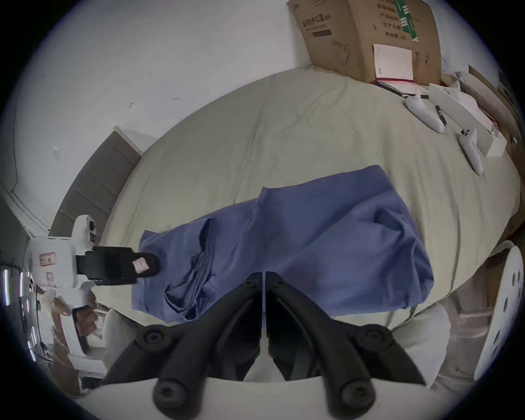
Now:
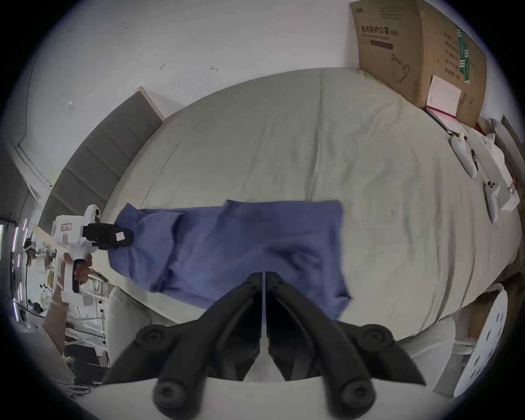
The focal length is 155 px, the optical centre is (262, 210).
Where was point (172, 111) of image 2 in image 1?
[148, 144]
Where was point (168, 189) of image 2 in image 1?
[141, 217]
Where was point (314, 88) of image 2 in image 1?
[260, 96]
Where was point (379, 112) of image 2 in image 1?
[319, 99]
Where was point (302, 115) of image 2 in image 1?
[242, 126]
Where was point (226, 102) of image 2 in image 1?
[188, 128]
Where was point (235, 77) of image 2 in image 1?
[197, 102]
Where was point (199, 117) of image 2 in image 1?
[167, 148]
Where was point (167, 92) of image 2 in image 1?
[141, 127]
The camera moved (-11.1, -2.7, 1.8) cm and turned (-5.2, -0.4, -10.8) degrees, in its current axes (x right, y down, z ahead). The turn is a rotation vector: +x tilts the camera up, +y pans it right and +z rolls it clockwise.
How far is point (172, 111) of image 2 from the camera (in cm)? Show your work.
Match in image 1: (148, 144)
Lens distortion: too large to triangulate
Depth by eye ~ 94.1 cm
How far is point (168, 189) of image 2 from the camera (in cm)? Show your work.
Match in image 1: (141, 217)
Lens distortion: too large to triangulate
Depth by eye ~ 36.2 cm
